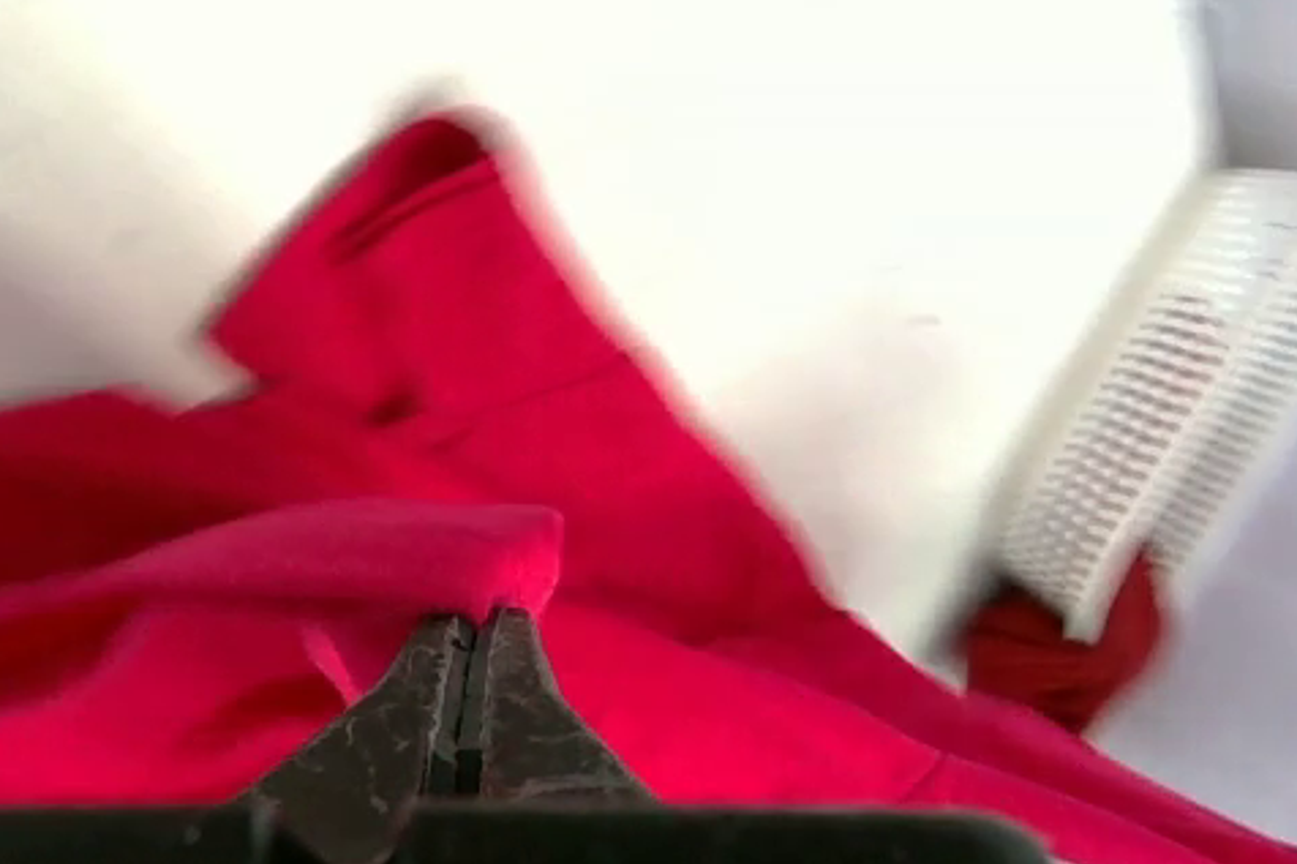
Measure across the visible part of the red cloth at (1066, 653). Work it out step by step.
Real size ≈ 13.2 cm
Edge pixels: (969, 677), (1165, 629)
Size in the image = sqrt((1165 - 969)^2 + (677 - 629)^2) = 202 px
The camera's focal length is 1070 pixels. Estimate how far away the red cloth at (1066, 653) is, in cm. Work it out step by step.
Distance from the camera = focal length * real size / size in the image = 1070 * 13.2 / 202 = 69.9 cm
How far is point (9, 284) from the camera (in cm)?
24.6
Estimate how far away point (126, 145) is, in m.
0.249
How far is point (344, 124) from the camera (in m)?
0.282
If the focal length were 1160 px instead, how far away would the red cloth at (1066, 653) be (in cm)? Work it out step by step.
Distance from the camera = focal length * real size / size in the image = 1160 * 13.2 / 202 = 75.8 cm
